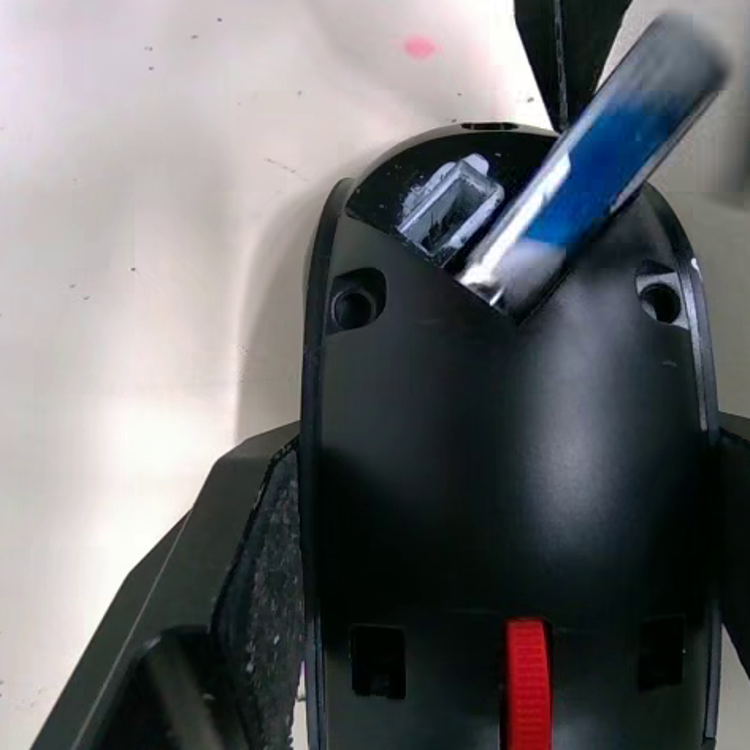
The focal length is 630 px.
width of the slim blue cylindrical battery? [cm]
My estimate is 1.3 centimetres.
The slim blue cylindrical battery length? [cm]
I'd say 4.4 centimetres.
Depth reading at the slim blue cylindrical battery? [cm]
Its depth is about 8.0 centimetres.
